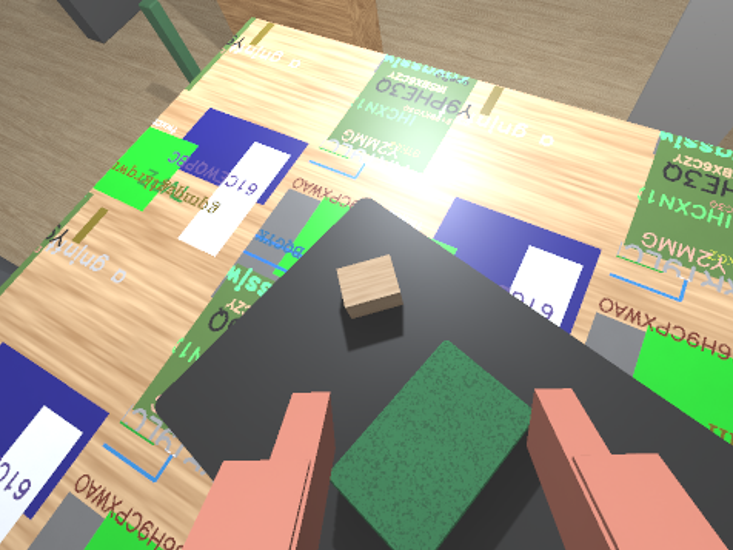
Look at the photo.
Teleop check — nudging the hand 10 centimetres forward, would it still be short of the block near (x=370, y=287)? Yes
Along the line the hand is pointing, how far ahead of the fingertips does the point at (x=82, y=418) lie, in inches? About 5 inches
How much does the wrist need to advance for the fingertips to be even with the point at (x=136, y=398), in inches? About 5 inches
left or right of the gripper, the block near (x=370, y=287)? Left
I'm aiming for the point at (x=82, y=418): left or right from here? Left
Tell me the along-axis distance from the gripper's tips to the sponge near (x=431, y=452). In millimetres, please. About 64 millimetres
